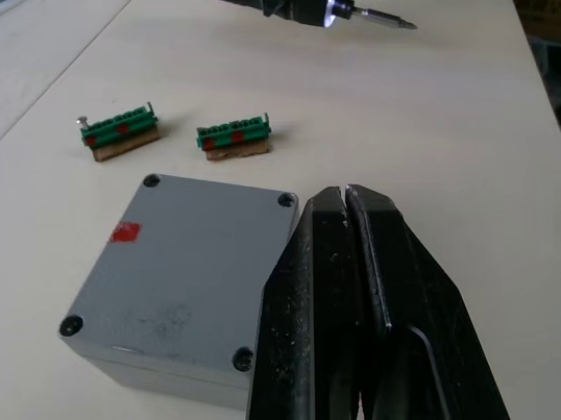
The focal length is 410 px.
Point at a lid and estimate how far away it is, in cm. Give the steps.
Position in the image: (183, 258)
Opposite edges: (150, 369), (204, 180)
Size in pixels = √((204 − 150)² + (369 − 180)²) = 197 px
Actual size ≈ 7.9 cm
Depth = focal length × actual size ÷ size in pixels = 410 × 7.9 ÷ 197 = 16.4 cm
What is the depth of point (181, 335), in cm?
13.9
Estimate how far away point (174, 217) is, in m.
0.173
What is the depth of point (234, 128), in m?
0.273
